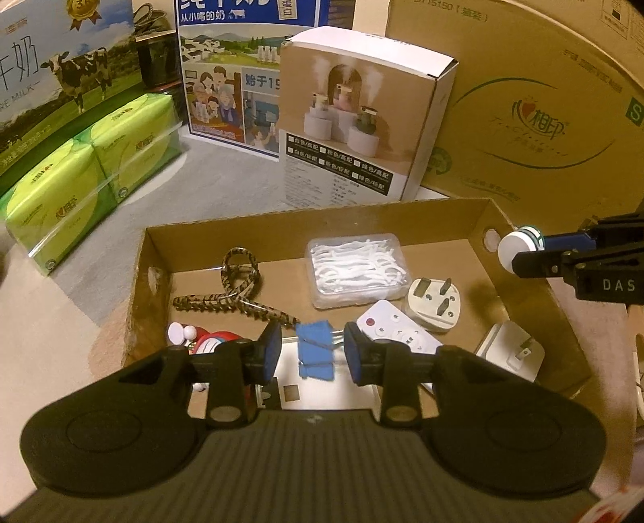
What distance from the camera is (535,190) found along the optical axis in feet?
0.985

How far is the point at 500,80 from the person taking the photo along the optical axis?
0.773ft

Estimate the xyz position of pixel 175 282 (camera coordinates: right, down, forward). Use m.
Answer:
(-0.128, 0.026, 0.255)

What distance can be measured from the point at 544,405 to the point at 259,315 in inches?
8.48

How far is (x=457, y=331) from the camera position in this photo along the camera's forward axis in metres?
0.248

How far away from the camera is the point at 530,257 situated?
0.168m

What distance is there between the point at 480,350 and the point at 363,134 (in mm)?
205

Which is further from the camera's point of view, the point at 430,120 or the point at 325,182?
the point at 325,182

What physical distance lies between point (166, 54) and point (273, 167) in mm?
253

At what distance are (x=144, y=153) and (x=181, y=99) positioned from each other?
0.437 feet

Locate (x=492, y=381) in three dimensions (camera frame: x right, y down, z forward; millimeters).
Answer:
(51, 37, 70)

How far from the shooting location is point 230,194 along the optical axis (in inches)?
13.50

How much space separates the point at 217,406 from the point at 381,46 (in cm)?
25.9

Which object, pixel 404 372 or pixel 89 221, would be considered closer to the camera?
pixel 404 372

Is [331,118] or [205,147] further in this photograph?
[205,147]

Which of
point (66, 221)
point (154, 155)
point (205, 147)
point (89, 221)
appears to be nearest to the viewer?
point (66, 221)

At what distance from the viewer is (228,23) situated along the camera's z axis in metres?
0.269

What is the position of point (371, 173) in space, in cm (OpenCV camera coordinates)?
(5.0, -7.0, 25.0)

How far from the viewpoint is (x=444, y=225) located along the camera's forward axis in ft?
0.960

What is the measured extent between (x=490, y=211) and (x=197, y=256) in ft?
0.969

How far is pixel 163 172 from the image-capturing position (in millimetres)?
363

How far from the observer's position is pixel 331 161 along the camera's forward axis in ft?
0.867

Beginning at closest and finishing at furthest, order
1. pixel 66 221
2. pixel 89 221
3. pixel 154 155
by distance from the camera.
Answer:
pixel 66 221 → pixel 89 221 → pixel 154 155
